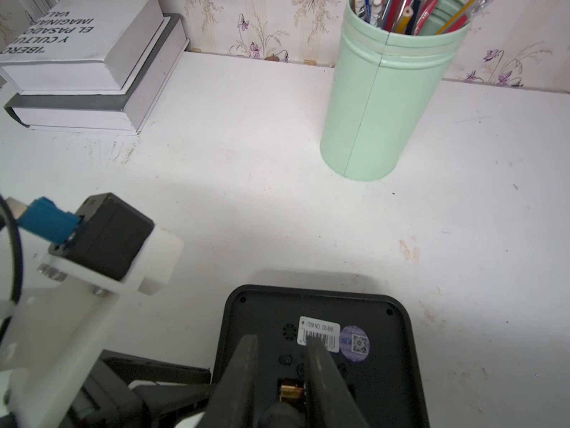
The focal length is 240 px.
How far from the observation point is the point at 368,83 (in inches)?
8.38

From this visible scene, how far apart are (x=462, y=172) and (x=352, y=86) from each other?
20.3 cm

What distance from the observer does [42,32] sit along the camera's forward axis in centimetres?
32.6

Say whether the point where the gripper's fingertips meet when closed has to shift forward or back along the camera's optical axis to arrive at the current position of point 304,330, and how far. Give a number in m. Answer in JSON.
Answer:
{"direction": "forward", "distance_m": 0.116}

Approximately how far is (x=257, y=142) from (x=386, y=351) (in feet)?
0.901

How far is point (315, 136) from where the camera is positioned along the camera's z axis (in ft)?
1.148

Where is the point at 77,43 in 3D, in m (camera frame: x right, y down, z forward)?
(-0.276, -0.211, 0.307)

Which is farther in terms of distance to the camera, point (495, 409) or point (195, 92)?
point (195, 92)

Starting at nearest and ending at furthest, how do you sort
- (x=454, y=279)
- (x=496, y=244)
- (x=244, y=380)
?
(x=244, y=380) → (x=454, y=279) → (x=496, y=244)

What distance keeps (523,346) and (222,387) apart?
11.27 inches

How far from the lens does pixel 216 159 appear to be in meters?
0.325

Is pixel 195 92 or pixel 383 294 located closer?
pixel 383 294

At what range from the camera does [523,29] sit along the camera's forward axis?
0.399 m

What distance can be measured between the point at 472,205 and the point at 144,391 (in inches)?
13.97

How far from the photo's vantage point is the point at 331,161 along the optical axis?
310 mm

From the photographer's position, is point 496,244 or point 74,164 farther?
point 74,164

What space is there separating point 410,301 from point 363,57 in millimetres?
212

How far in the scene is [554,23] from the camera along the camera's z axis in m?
0.388

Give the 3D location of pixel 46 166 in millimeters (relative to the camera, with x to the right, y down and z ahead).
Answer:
(-324, -60, 313)

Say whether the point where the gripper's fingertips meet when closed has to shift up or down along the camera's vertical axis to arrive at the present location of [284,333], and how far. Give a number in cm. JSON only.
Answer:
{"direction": "down", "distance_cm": 4.8}

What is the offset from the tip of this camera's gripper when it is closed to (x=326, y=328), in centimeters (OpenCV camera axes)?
(3.9, 4.4, 11.7)

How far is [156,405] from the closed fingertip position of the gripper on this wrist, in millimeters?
57

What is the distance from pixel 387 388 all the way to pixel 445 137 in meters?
0.321

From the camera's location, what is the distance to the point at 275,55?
47.7 centimetres

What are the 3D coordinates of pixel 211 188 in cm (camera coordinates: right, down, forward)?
(-9.3, -3.0, 30.0)

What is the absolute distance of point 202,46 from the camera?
487 millimetres

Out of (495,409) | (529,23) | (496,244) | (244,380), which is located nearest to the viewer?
(244,380)
